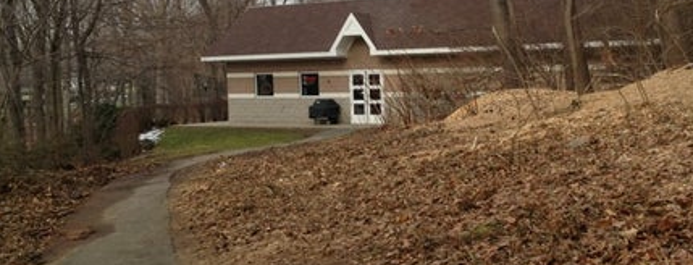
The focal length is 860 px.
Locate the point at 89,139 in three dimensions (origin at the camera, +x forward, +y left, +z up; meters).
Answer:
(21.25, 6.31, -0.18)

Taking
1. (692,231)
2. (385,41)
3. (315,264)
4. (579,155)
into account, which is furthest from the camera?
(385,41)

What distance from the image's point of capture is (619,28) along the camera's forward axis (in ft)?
55.3

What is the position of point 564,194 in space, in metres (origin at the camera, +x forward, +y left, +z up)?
(7.26, -1.86, -0.53)

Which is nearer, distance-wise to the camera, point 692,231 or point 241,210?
point 692,231

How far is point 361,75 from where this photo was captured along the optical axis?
105ft

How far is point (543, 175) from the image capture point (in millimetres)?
8354

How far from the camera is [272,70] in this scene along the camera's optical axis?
34168 millimetres

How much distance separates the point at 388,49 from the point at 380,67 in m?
1.77

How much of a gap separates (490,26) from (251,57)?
1482 centimetres

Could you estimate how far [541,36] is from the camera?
19.8m

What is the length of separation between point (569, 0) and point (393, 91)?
6.29 meters

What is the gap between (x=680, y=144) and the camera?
813cm

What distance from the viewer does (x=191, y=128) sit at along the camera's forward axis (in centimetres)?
3581

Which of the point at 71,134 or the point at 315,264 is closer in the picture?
the point at 315,264

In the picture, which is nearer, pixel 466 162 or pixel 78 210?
pixel 466 162

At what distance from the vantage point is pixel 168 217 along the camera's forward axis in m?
11.2

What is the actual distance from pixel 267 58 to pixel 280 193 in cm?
2298

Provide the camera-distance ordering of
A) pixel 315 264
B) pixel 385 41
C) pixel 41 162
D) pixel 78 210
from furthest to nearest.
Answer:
pixel 385 41 → pixel 41 162 → pixel 78 210 → pixel 315 264

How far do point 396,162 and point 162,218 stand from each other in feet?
10.3

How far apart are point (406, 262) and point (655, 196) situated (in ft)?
6.44

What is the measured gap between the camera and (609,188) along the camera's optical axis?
712 centimetres

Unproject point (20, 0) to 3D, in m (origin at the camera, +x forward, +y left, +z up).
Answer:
(24.27, 9.17, 3.70)
